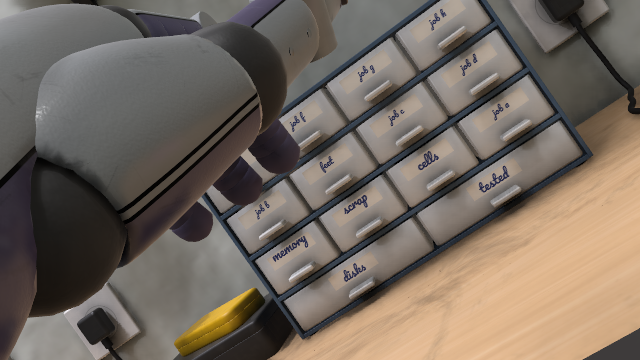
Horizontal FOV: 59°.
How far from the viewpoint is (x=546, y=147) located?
503 mm

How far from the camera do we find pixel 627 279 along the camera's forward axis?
27.6 cm

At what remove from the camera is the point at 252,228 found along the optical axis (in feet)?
1.81

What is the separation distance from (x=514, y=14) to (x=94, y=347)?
70.8 centimetres

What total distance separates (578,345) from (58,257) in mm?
240

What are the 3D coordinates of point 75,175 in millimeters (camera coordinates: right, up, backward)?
(-34, 1, -80)

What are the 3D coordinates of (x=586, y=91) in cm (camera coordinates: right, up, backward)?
(31.5, 10.4, -66.9)

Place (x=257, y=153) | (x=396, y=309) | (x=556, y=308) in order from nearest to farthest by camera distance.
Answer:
(x=257, y=153)
(x=556, y=308)
(x=396, y=309)

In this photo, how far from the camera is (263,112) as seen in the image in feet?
0.37

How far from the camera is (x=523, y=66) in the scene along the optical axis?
0.51 m

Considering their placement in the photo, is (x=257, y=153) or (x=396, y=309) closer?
(x=257, y=153)

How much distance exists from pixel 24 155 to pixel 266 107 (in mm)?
49

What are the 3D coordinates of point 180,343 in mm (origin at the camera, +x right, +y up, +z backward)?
(-159, -186, -646)

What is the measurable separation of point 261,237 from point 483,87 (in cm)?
24.2

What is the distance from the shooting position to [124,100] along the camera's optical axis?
0.282 feet

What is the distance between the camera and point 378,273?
539 mm

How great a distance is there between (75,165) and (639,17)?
72.3 centimetres

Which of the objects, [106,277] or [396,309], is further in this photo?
[396,309]

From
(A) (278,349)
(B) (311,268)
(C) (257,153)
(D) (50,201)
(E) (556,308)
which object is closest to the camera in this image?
(D) (50,201)

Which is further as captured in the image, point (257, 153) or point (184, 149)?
point (257, 153)

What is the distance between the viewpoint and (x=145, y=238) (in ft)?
0.29

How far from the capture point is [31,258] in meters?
0.07

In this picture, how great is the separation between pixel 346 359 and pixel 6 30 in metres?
0.38
